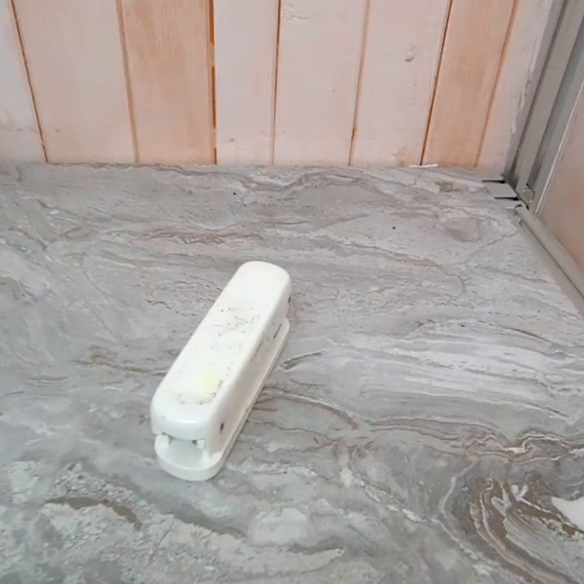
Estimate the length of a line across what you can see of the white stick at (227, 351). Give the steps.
Physical span ≈ 10.6 cm
Edge pixels: (168, 472), (272, 263)
Span in pixels = sqrt((272 - 168)^2 + (472 - 263)^2) = 233 px
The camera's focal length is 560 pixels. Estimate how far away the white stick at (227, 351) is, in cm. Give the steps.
Depth = focal length * physical span / span in pixels = 560 * 10.6 / 233 = 25.5 cm
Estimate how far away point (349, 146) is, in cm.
47.9
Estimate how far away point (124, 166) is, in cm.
44.8
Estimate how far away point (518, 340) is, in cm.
33.0
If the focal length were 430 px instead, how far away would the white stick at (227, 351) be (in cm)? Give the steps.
Depth = focal length * physical span / span in pixels = 430 * 10.6 / 233 = 19.6 cm
